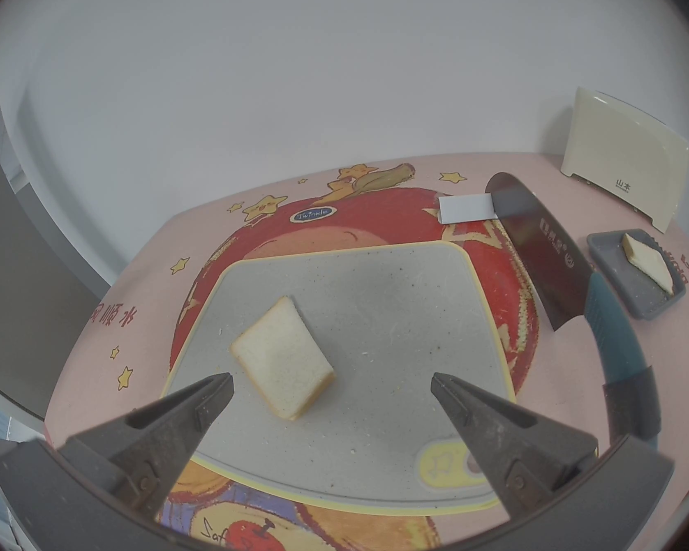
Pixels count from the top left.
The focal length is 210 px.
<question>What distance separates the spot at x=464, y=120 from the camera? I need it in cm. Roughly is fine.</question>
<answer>That's 31 cm.</answer>
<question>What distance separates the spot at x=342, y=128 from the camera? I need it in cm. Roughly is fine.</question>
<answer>That's 34 cm.</answer>
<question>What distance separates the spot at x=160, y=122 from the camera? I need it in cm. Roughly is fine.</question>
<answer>That's 30 cm.</answer>
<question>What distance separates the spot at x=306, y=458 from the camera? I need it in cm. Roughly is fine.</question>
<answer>That's 10 cm.</answer>
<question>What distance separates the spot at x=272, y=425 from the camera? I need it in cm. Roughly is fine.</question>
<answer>That's 11 cm.</answer>
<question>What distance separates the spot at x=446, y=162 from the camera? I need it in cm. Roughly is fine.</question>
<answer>That's 33 cm.</answer>
